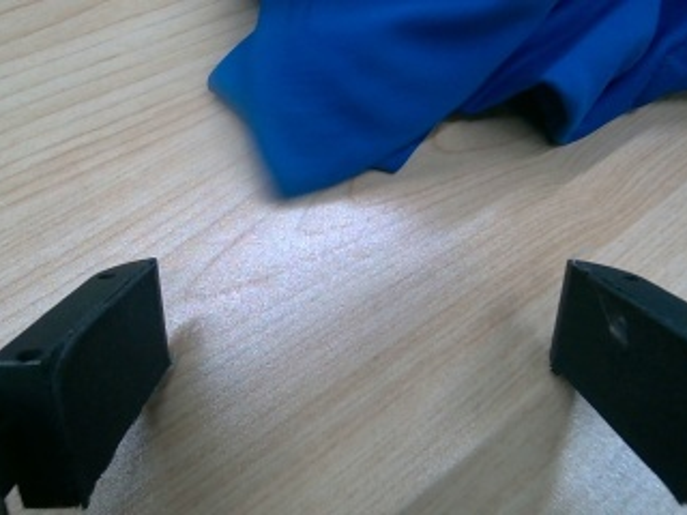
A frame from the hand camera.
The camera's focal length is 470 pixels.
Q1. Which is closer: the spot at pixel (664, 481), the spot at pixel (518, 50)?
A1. It's the spot at pixel (664, 481).

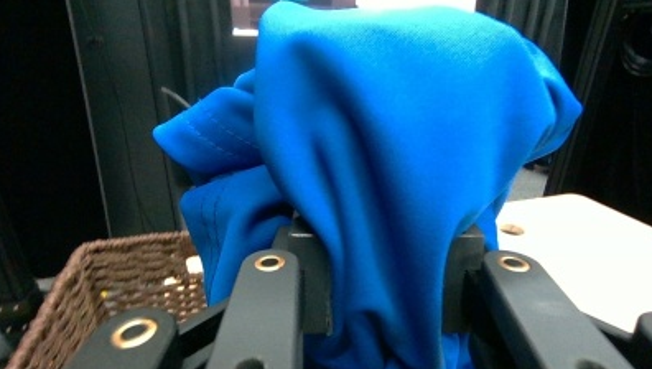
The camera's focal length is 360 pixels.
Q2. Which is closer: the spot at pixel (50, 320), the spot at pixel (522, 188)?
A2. It's the spot at pixel (50, 320).

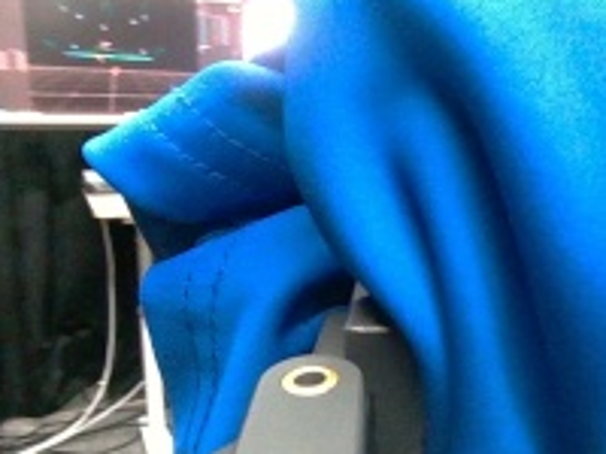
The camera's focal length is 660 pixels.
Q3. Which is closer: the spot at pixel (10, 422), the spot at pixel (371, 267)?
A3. It's the spot at pixel (371, 267).

